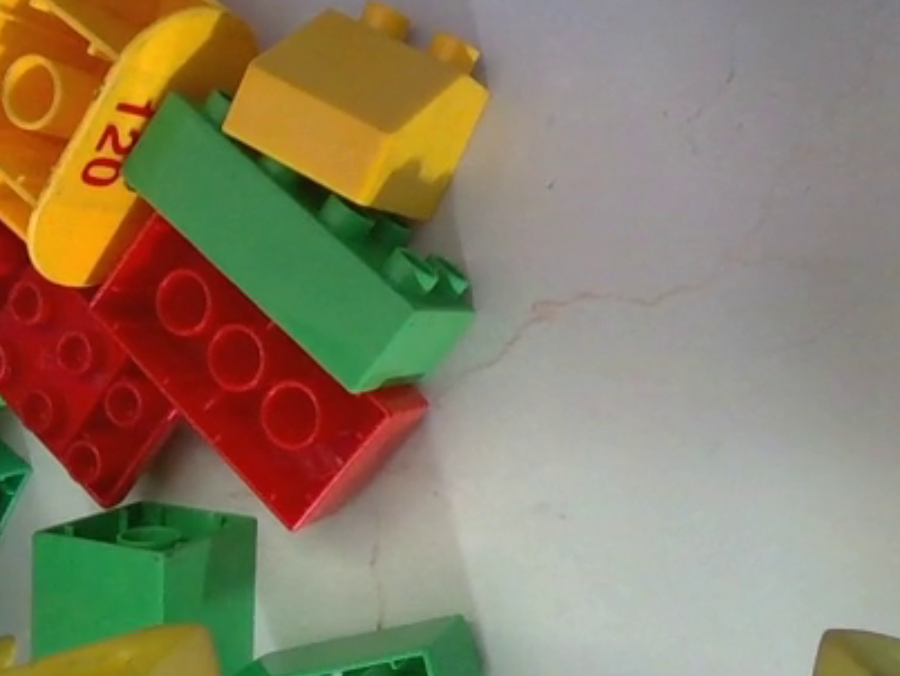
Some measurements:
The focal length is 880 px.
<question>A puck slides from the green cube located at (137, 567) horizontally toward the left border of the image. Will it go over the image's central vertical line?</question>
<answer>No</answer>
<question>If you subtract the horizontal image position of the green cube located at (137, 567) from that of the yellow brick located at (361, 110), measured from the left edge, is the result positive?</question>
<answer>Yes</answer>
